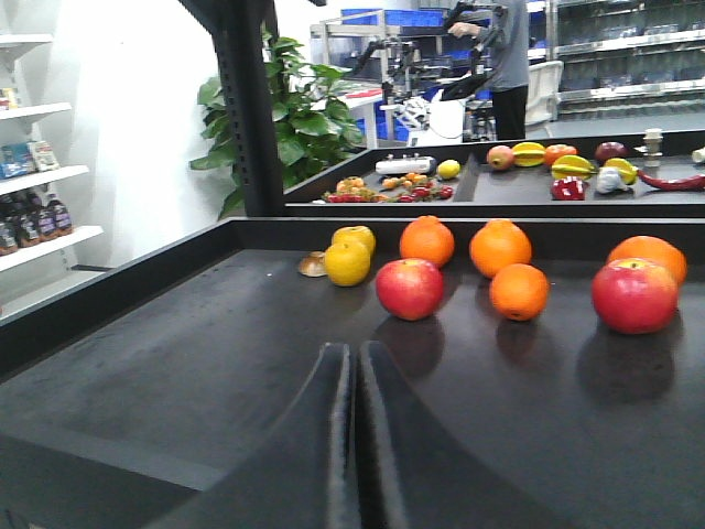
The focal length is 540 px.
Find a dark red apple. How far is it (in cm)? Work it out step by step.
Location: (408, 283)
Edges: (376, 289), (442, 289)
Apparent span = 442 - 376 = 66 px
Real span: about 9.4 cm
Distance from the camera = focal length * real span / apparent span = 540 * 9.4 / 66 = 76.9 cm
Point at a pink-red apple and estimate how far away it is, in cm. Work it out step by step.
Location: (500, 157)
Edges: (486, 158), (514, 158)
Apparent span = 514 - 486 = 28 px
Real span: about 8.2 cm
Distance from the camera = focal length * real span / apparent span = 540 * 8.2 / 28 = 158.1 cm
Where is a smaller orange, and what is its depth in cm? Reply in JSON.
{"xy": [647, 247], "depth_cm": 74.4}
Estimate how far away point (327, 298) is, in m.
0.908
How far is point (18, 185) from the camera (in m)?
2.349
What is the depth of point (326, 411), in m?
0.087
